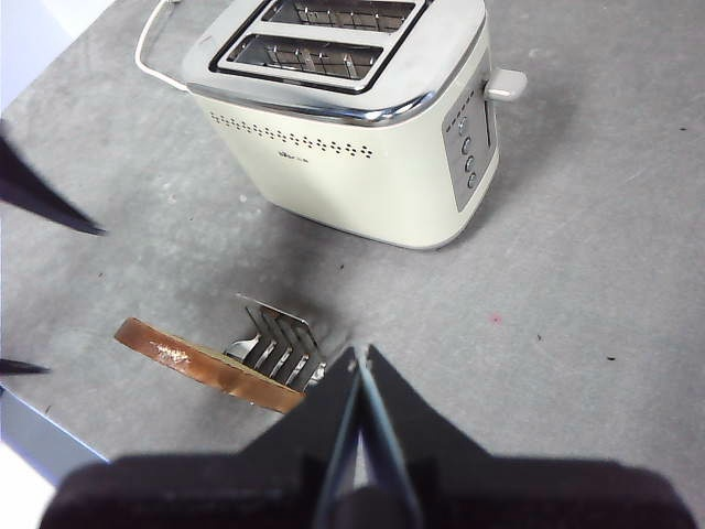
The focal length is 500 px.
Kindly provide the distance between point x=12, y=107 and point x=433, y=376. Use m. Tell me briefly. Around 0.877 meters, point to point.
How much further away from here is point x=12, y=107 than point x=101, y=323, in m? Answer in a sentence. The gap is 0.318 meters.
Point x=597, y=132 is how far from the camera, in m? Tell me briefly. Maybe 0.488 meters.
what depth is point x=333, y=497 at
Use m. Tell me briefly. Approximately 0.081 meters.
